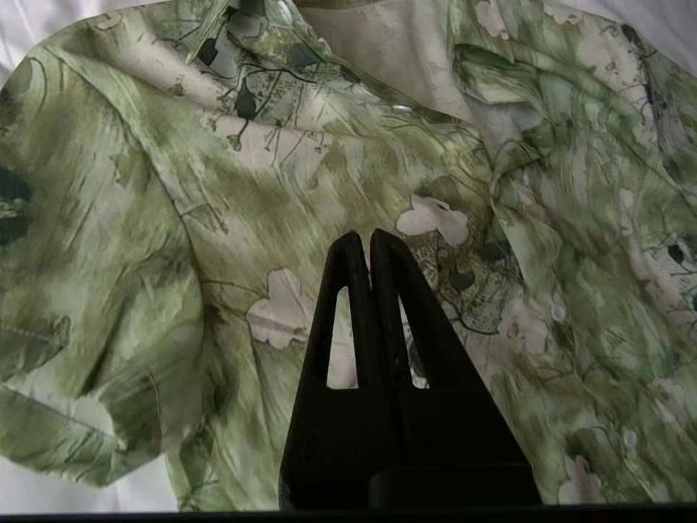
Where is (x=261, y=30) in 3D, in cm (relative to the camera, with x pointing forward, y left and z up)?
(28.3, 5.3, 13.9)

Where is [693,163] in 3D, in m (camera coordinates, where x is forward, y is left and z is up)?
(0.452, -0.317, 0.090)

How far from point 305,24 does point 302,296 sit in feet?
0.513

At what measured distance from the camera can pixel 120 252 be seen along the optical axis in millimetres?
234

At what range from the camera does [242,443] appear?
23.1 cm

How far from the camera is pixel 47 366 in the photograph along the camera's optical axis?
20.6 cm

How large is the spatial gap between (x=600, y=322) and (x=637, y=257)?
0.089m

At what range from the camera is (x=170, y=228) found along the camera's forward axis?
0.250 metres

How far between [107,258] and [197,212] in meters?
0.054

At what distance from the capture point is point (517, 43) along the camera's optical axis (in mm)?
379

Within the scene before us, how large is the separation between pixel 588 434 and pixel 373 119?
0.260 meters

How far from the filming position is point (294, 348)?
258 millimetres

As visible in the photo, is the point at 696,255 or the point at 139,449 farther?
the point at 696,255

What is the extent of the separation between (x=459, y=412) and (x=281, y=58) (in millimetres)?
267

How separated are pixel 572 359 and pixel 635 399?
0.059m

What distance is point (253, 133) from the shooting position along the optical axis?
28.1cm

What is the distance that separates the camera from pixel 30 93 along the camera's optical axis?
238 millimetres

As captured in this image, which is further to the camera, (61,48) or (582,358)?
(582,358)

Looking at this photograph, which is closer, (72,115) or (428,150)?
(72,115)

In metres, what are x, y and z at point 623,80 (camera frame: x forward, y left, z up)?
(0.421, -0.236, 0.156)

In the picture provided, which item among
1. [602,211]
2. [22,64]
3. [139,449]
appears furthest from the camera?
[602,211]

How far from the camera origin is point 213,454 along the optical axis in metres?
0.227

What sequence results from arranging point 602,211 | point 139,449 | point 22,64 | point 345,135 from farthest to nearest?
point 602,211 > point 345,135 > point 22,64 > point 139,449
